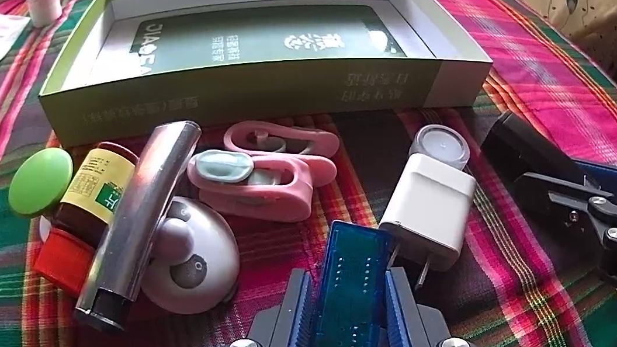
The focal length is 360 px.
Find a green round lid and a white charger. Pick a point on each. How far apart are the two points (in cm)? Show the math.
Green round lid: pixel (41, 180), depth: about 10.2 cm
White charger: pixel (431, 201), depth: about 13.8 cm
Gap in the image plane: about 15.0 cm
Depth gap = 13.8 - 10.2 = 3.6 cm
Total distance = sqrt(gap in the image plane^2 + depth gap^2) = sqrt(15.0^2 + 3.6^2) = 15.4 cm
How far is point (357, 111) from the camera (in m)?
0.191
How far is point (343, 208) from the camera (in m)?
0.153
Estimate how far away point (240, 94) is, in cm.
16.0
